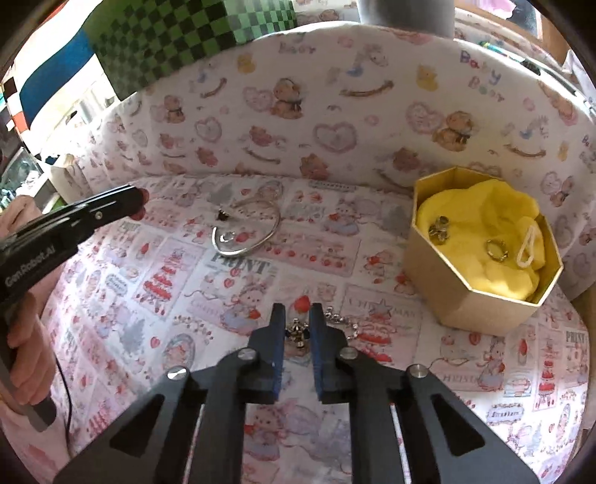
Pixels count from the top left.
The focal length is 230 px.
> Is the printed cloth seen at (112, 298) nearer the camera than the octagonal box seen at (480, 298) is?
no
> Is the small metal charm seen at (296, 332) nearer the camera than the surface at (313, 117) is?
yes
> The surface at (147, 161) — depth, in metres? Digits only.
0.269
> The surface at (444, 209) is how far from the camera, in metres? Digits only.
0.139
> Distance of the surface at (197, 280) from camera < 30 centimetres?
yes
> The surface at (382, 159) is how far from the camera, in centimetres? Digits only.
16.9
